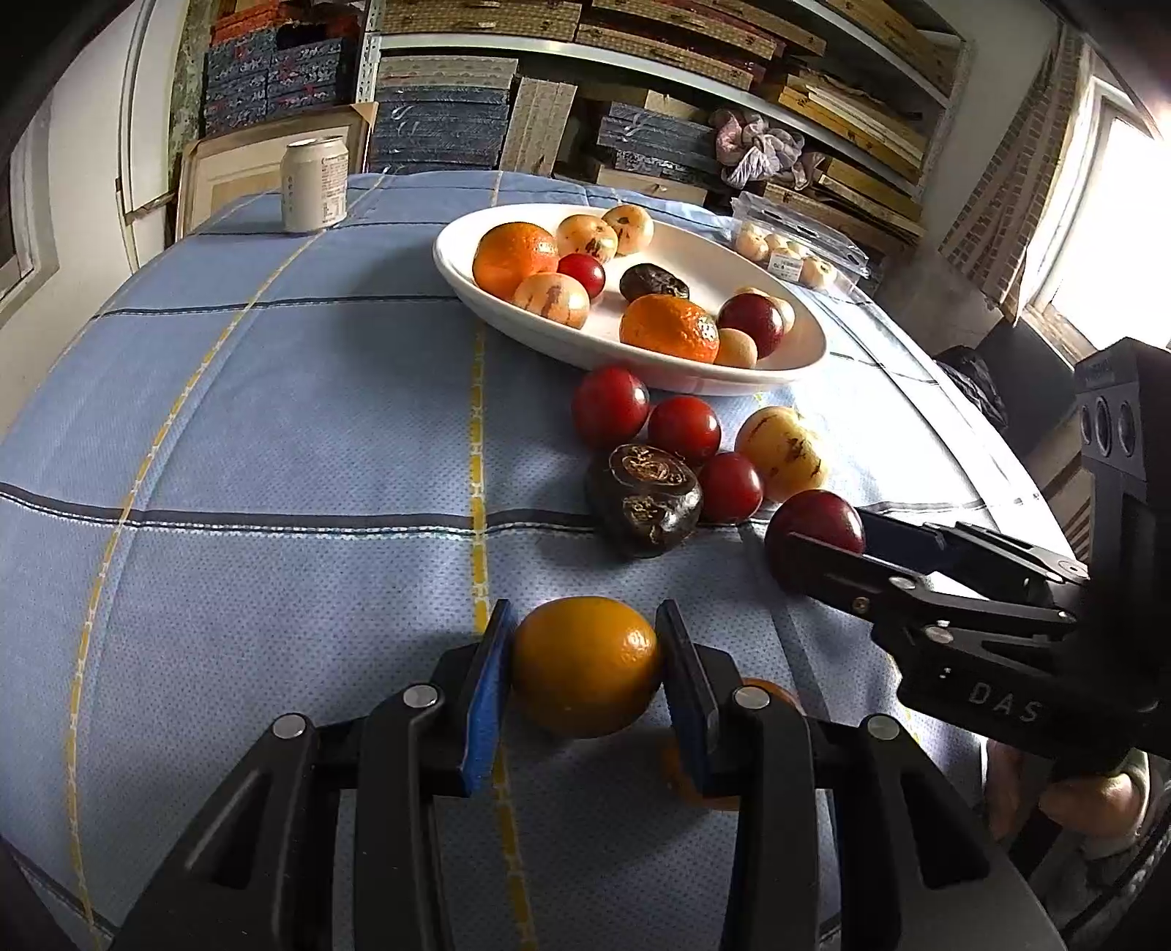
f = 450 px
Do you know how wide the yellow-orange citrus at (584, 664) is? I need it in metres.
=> 0.035 m.
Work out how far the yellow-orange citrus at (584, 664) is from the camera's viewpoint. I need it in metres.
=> 0.094 m.
